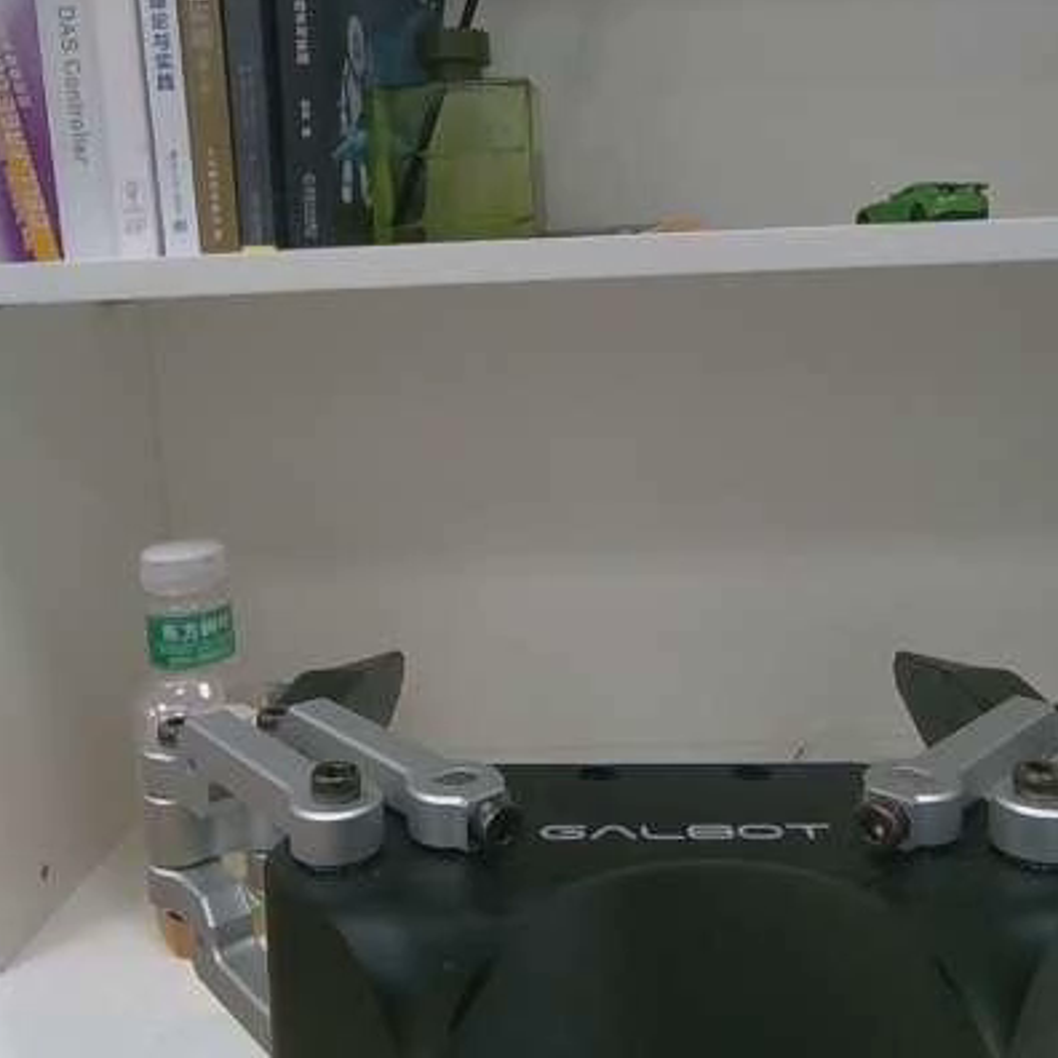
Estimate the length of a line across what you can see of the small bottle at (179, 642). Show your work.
Physical size ≈ 4.0 cm
Endpoints: (149, 642), (234, 643)
Size in the image = √((234 − 149)² + (643 − 642)²) = 85 px
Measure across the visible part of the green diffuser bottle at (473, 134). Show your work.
Physical size ≈ 9.0 cm
Endpoints: (370, 138), (536, 132)
Size in the image = √((536 − 370)² + (138 − 132)²) = 166 px
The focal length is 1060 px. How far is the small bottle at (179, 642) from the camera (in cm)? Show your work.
Depth = focal length × physical size / size in the image = 1060 × 4.0 / 85 = 49.9 cm
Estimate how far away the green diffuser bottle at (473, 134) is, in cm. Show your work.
Depth = focal length × physical size / size in the image = 1060 × 9.0 / 166 = 57.5 cm
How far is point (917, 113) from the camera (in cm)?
67.7
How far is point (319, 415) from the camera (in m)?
0.72
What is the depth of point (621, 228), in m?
0.69
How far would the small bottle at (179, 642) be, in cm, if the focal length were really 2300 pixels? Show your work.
Depth = focal length × physical size / size in the image = 2300 × 4.0 / 85 = 108.2 cm
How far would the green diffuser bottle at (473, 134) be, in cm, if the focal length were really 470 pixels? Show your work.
Depth = focal length × physical size / size in the image = 470 × 9.0 / 166 = 25.5 cm
